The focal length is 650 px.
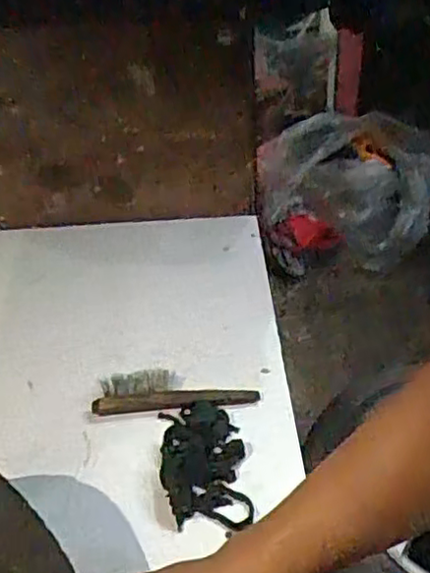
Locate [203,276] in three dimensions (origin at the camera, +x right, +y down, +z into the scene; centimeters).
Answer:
(-1.8, -1.6, 101.9)

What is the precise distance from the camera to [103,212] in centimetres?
115.7

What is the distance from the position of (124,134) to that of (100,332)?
29.7cm

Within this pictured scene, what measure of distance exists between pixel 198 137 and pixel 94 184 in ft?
0.64

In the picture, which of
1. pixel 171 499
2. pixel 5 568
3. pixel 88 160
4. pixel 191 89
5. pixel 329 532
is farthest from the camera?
pixel 88 160

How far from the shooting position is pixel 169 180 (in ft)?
3.63

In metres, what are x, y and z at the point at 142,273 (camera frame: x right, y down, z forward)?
(-0.113, -0.021, 1.017)

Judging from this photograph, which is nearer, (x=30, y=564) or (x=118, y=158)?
(x=30, y=564)

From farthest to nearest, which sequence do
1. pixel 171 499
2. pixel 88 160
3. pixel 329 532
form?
pixel 88 160 > pixel 171 499 > pixel 329 532

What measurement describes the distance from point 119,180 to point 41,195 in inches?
5.04

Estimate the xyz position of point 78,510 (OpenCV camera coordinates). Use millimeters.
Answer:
(-150, 246, 738)

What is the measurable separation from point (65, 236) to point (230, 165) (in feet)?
1.00

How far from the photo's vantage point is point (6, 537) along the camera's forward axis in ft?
1.69

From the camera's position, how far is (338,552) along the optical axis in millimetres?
402

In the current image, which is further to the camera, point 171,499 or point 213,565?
point 171,499

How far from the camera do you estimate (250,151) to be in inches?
42.90

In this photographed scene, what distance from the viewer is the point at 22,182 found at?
1.03 m

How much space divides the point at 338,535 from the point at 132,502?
0.40m

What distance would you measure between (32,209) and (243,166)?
365 millimetres

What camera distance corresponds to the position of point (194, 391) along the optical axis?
84.0 centimetres

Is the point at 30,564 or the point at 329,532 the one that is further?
the point at 30,564

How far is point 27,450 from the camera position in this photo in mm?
792

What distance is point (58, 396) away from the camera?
86.3 cm
